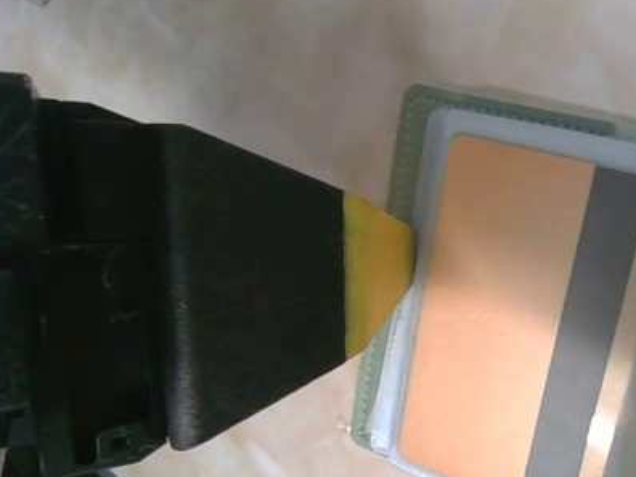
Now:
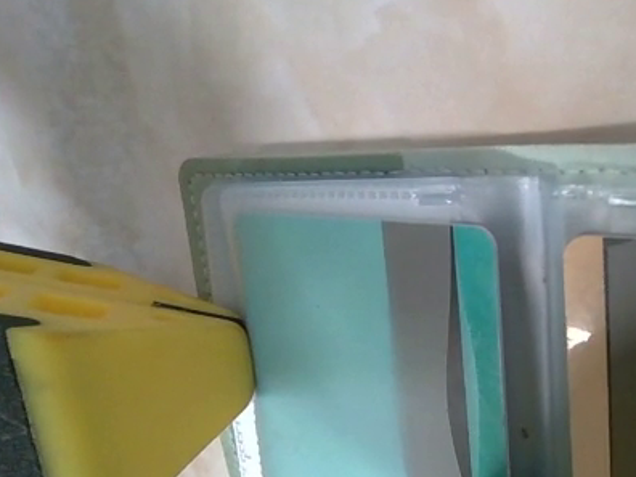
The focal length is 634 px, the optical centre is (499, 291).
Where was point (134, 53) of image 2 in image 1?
[427, 27]
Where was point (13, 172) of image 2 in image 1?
[212, 100]
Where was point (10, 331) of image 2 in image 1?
moved
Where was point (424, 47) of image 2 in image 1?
out of view
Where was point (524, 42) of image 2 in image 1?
out of view
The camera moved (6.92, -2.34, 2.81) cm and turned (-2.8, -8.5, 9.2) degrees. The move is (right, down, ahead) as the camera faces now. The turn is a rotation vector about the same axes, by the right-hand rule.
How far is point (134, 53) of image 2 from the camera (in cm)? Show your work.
Match in image 1: (427, 27)
Lens distortion: small
With the camera's turn undone = (427, 27) rotated by (2.8, 8.5, -9.2) degrees = (476, 1)
Shift in x = 476 − 134 = 342 px
Pixels from centre = 476 − 499 = -23 px
Depth = (focal length × move right − pixels from centre × move ahead) / shift = (634 × 6.92 − (-23) × 2.81) / 342 = (4387.28 − (-64.63)) / 342 = 4451.91 / 342 = 13.0 cm
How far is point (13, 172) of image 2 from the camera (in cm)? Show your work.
Match in image 1: (212, 100)
Lens distortion: too large to triangulate
Depth ≈ 17.8 cm
